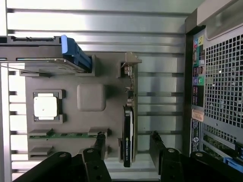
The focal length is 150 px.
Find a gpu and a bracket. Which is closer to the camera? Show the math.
Gpu: at (129, 129), depth: about 22.2 cm
Bracket: at (132, 61), depth: about 17.3 cm
Comparison: 17.3 < 22.2
Answer: bracket
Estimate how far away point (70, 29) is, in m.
0.29
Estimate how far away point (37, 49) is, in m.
0.14
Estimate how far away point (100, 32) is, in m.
0.29
